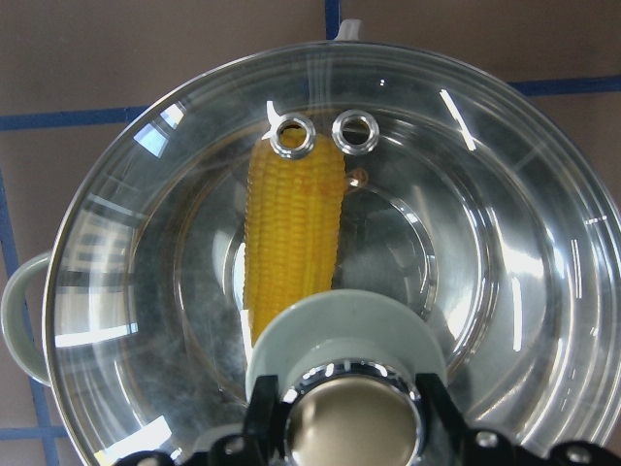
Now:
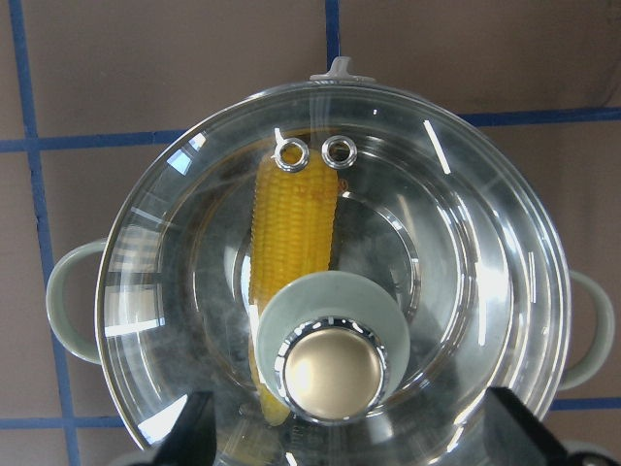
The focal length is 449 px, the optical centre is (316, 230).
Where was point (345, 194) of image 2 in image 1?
[354, 182]
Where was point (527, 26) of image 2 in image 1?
out of view
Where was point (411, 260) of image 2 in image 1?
[427, 257]
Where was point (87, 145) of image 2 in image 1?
[50, 124]
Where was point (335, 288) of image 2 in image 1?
[352, 314]
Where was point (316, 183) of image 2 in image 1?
[321, 173]
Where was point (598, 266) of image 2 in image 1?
out of view
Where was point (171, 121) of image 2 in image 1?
[145, 95]
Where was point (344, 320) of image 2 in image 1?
[365, 363]
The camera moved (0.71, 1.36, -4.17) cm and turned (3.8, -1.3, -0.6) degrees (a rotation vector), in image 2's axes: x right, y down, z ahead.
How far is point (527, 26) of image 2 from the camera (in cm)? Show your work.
In image 1: out of view, so can't triangulate
Depth ≈ 33.2 cm
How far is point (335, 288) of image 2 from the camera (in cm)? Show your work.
In image 1: (352, 314)
Lens distortion: small
With the camera's turn undone = (352, 314) rotated by (-3.8, 1.3, 0.6) degrees = (362, 346)
Shift in y = 346 − 288 = 58 px
Pixels from centre = 346 − 230 = 116 px
Depth = (focal length × move down − pixels from centre × move ahead) / shift = (449 × 1.36 − 116 × (-4.17)) / 58 = (610.64 − (-483.72)) / 58 = 1094.36 / 58 = 18.9 cm
